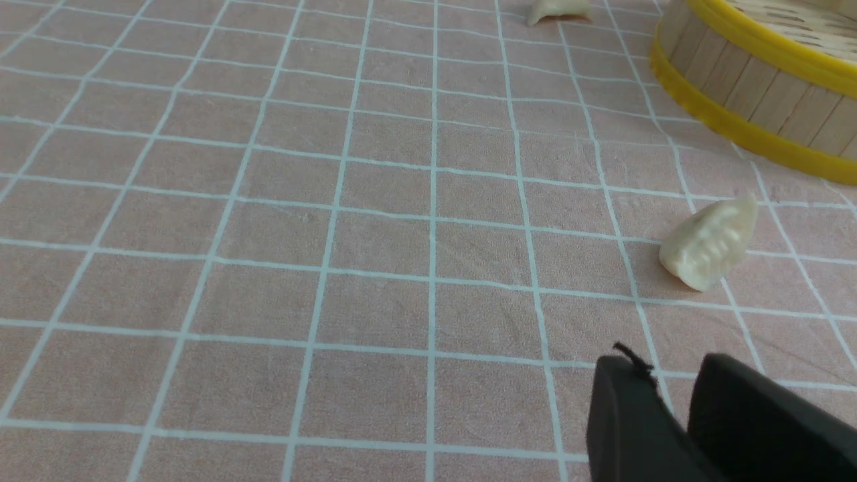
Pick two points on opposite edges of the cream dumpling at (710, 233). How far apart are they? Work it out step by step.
Physical span ≈ 3.2 cm
Opposite edges: (693, 215), (738, 262)
Span in the image = sqrt((738 - 693)^2 + (262 - 215)^2) = 65 px
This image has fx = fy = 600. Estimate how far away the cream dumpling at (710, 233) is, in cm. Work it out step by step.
Distance from the camera = focal length * physical span / span in the image = 600 * 3.2 / 65 = 29.5 cm
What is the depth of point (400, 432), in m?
0.220
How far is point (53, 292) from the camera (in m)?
0.242
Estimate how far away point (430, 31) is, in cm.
43.8
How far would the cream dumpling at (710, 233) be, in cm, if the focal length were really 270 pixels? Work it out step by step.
Distance from the camera = focal length * physical span / span in the image = 270 * 3.2 / 65 = 13.3 cm
